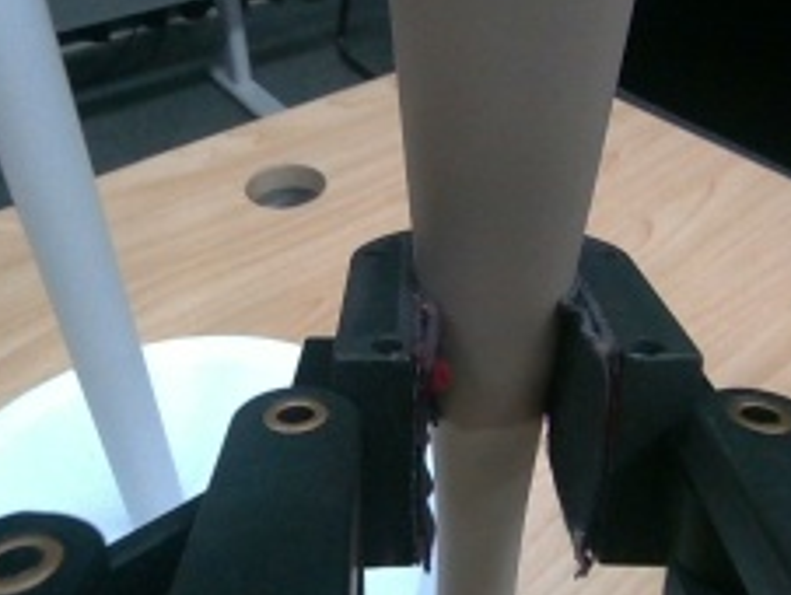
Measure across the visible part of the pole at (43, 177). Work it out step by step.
True size ≈ 2.0 cm
Edges: (8, 191), (90, 161)
Size in pixels = √((90 − 8)² + (191 − 161)²) = 87 px
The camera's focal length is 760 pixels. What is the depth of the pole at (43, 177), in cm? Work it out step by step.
Distance = focal length × true size / size in pixels = 760 × 2.0 / 87 = 17.5 cm
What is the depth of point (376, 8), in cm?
224.2
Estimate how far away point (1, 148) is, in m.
0.175
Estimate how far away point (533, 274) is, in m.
0.082
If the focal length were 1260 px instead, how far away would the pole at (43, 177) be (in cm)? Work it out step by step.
Distance = focal length × true size / size in pixels = 1260 × 2.0 / 87 = 29.0 cm
